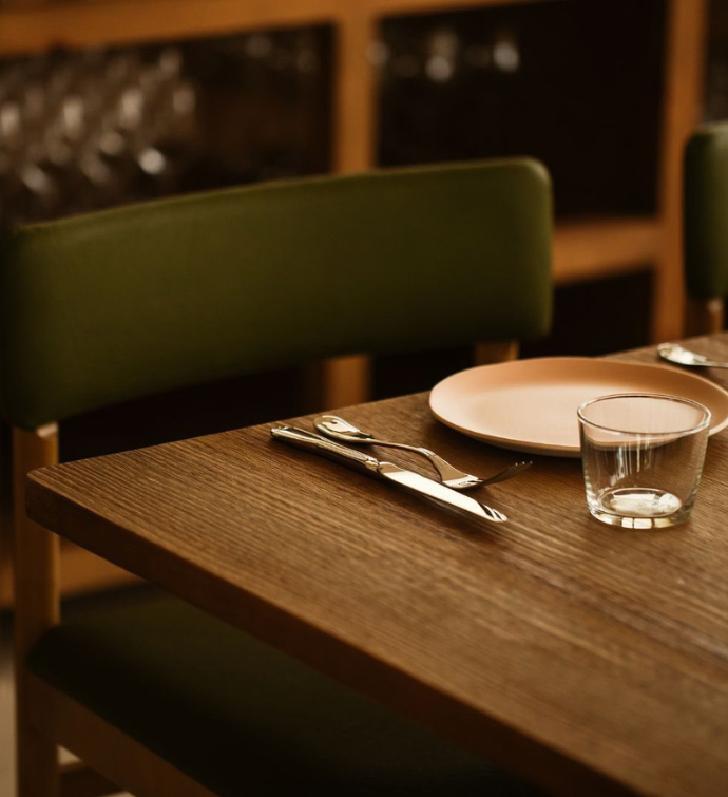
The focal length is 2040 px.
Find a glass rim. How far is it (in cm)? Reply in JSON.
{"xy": [647, 396], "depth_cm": 134.9}
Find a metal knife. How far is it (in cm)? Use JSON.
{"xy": [388, 473], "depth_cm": 131.6}
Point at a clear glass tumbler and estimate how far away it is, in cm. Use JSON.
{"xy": [643, 457], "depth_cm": 129.0}
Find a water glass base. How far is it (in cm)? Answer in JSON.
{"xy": [638, 508], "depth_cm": 127.4}
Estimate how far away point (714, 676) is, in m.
1.088
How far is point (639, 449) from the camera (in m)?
1.286
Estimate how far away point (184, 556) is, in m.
1.218
